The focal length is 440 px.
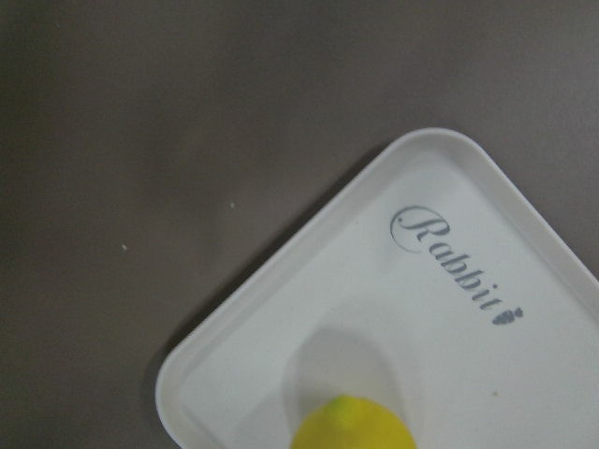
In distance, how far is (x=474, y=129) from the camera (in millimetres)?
237

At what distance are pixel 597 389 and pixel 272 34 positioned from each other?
0.872 ft

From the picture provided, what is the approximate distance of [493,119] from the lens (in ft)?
0.776

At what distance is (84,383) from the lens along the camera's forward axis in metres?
0.240

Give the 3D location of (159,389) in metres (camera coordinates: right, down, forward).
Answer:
(-0.074, 0.085, 0.228)

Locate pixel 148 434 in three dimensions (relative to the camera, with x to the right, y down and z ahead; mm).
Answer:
(-84, 115, 241)

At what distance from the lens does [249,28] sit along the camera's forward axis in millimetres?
233

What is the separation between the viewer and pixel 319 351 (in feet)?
0.784

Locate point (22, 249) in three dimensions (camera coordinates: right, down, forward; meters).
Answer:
(-0.151, 0.012, 0.237)

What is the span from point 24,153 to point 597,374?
0.338 meters

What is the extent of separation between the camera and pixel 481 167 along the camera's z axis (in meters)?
0.227

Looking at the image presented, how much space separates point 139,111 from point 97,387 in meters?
0.153

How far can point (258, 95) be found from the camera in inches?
9.24

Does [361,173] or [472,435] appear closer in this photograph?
[361,173]

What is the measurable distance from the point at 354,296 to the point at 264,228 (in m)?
0.062

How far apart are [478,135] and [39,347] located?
26.7cm

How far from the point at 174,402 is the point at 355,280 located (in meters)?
0.119

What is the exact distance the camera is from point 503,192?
0.749 feet

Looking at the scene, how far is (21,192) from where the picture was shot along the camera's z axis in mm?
236
